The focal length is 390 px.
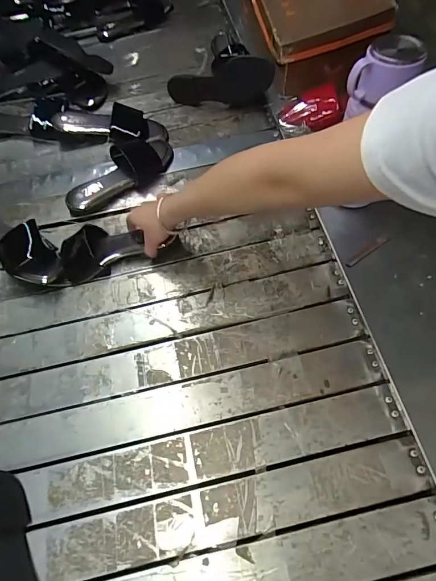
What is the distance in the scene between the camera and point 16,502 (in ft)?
1.465

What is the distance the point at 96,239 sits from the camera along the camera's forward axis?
645mm

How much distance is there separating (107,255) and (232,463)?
0.372 metres

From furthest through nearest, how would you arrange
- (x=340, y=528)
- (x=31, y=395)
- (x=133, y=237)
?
(x=133, y=237), (x=31, y=395), (x=340, y=528)

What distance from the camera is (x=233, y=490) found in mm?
463

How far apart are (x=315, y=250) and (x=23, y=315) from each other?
18.86 inches

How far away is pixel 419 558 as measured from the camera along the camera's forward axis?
417 millimetres

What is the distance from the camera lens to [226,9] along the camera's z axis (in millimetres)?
1031

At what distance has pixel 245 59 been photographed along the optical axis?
28.79 inches

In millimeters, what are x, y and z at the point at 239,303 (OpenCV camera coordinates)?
(33, 20, 593)

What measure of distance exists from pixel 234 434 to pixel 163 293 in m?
0.240

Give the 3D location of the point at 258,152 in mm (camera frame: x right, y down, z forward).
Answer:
(38, -130, 365)

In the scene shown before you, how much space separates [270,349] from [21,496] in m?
0.358

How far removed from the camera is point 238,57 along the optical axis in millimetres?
741

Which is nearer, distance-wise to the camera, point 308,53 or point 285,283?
point 285,283

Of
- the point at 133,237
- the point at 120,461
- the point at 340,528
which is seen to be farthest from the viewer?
the point at 133,237

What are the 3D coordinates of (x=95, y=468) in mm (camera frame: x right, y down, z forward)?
(-154, 223, 485)

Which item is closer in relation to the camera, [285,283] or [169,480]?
[169,480]

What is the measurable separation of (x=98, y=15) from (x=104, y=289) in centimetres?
95.8

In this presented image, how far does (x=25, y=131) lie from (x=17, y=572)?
0.795 metres

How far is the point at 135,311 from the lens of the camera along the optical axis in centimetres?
60.4

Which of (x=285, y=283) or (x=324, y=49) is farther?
(x=324, y=49)

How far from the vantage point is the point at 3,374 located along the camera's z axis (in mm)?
565
